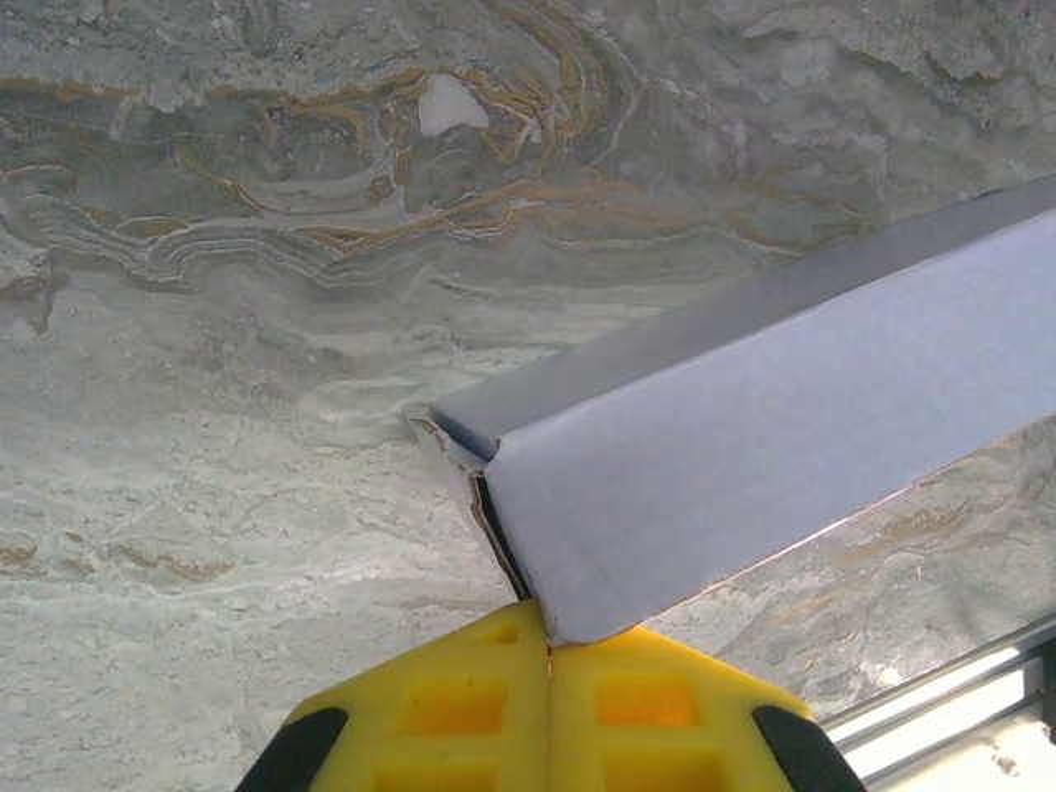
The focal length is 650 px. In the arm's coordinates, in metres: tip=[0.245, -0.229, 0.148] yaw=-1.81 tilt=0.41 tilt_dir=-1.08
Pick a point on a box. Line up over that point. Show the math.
Box: pixel (639, 466)
Going straight down, the gripper lands at: (423, 435)
Gap right in the image ≈ 0.013 m
Gap up in the image ≈ 0.025 m (measured parallel to the ground, though from here the point appears below the landing spot)
Image right, in the arm's axes = (cos(yaw), sin(yaw)) = (cos(-1.81), sin(-1.81)) = (-0.237, -0.972)
Image up, in the arm's axes = (-sin(yaw), cos(yaw)) = (0.972, -0.237)
Move = gap right · image right + gap up · image up = 0.013 · (-0.237, -0.972) + 0.025 · (0.972, -0.237) = (0.021, -0.019) m
Target = tip + move = (0.245, -0.229) + (0.021, -0.019) = (0.266, -0.248) m
Length of the move = √(0.021² + (-0.019)²) = 0.028 m
Lined up to begin with (within 0.02 m)? 0.028 ≥ 0.02, so no
